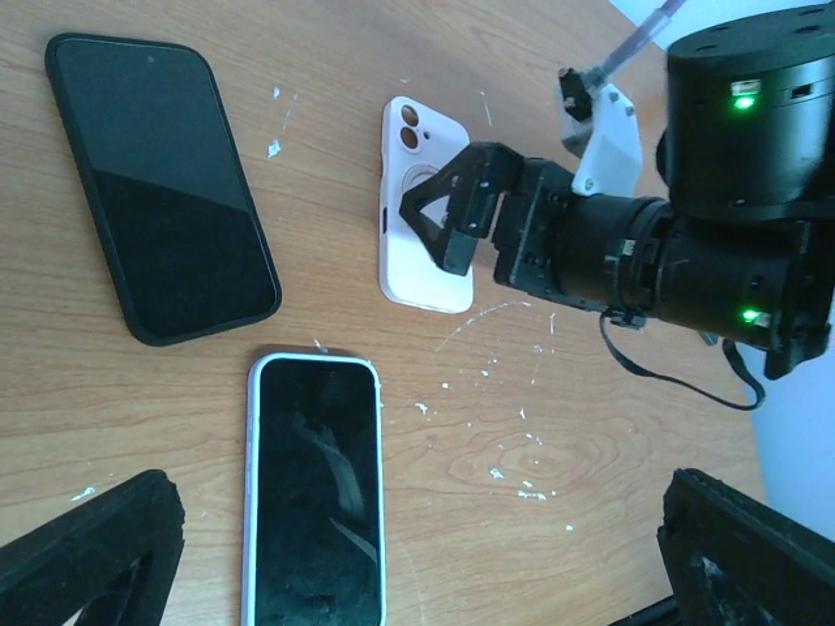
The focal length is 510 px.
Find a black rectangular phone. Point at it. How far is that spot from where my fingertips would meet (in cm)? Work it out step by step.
Where the fingertips would meet: pixel (420, 501), depth: about 9.5 cm
Black rectangular phone: pixel (161, 183), depth: about 24.4 cm
Ahead = object depth - fingertip depth = 24.4 - 9.5 = 14.9 cm
Right of the fingertips: about -12.3 cm
Down from the fingertips: about -9.8 cm
Total distance = sqrt(ahead^2 + right^2 + down^2) = sqrt(14.9^2 + (-12.3)^2 + (-9.8)^2) = 21.7 cm
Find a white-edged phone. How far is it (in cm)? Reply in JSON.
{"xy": [316, 489], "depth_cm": 26.3}
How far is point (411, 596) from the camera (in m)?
0.298
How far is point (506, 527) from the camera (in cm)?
35.7
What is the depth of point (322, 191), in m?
0.317
